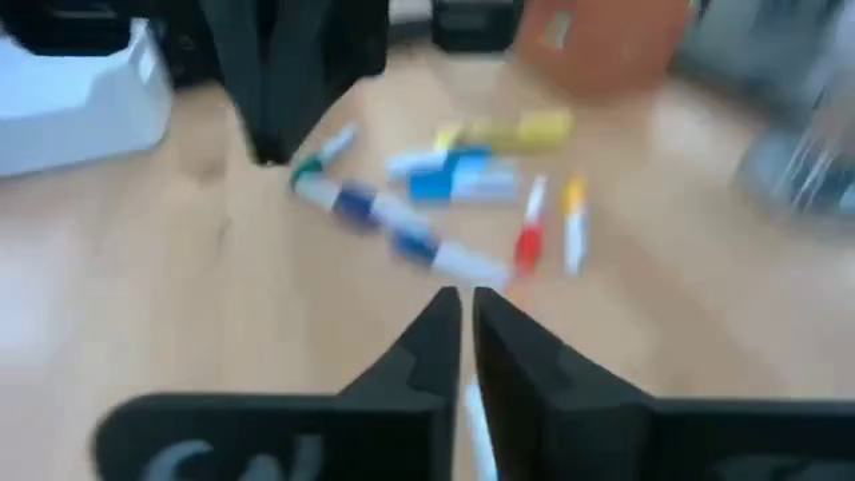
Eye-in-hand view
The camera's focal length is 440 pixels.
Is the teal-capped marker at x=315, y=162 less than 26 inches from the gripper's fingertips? yes
